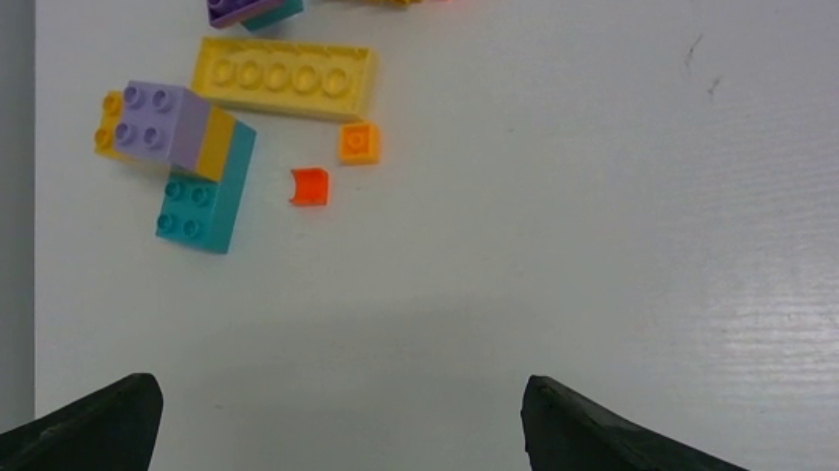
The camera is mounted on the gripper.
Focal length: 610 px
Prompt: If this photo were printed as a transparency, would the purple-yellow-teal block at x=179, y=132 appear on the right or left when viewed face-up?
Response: left

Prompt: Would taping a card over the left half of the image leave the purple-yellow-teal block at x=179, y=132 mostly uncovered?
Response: no

